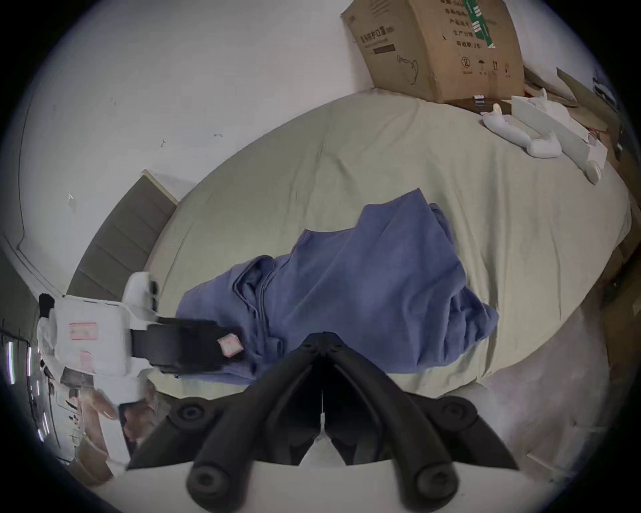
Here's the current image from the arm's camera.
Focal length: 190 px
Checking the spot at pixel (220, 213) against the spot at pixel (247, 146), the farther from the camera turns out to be the spot at pixel (247, 146).
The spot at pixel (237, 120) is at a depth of 82.5 cm.
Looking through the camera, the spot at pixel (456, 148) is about 24.6 cm away.
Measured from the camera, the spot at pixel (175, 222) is 75.1 cm away.
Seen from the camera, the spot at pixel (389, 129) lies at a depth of 36.0 cm.
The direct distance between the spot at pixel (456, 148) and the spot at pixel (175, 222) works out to 108.4 cm.
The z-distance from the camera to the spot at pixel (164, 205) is 97.2 cm.
